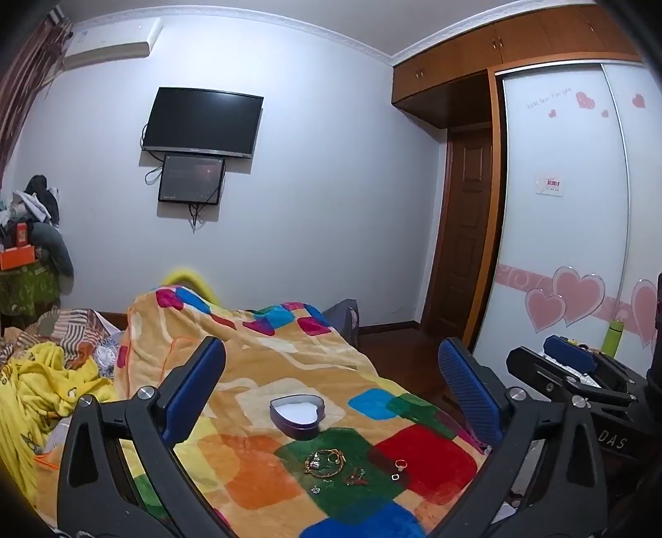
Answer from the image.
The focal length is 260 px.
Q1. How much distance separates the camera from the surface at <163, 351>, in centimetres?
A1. Around 57.0 cm

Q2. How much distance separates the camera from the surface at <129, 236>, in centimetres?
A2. Around 121.6 cm

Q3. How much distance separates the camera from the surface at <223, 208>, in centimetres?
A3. Around 147.1 cm

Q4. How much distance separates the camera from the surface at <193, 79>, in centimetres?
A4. Around 114.6 cm

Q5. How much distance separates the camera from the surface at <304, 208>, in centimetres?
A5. Around 170.5 cm

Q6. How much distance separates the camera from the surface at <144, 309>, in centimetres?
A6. Around 65.2 cm

